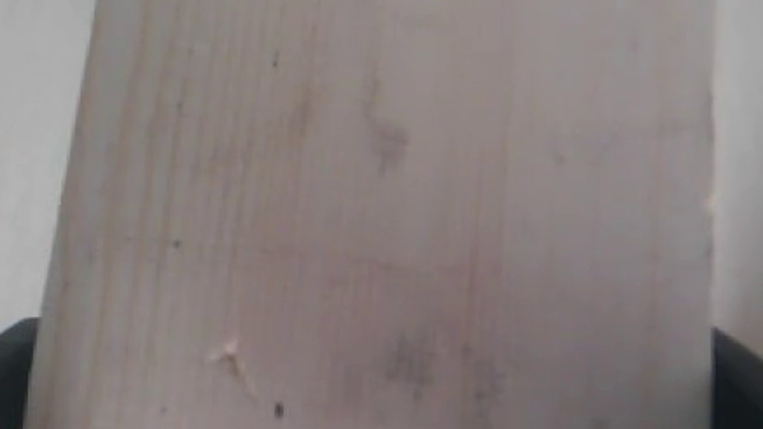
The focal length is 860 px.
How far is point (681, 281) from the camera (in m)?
0.096
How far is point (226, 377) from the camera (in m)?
0.093
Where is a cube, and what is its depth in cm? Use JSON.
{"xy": [378, 195], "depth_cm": 9.7}
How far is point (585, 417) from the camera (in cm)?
9.3
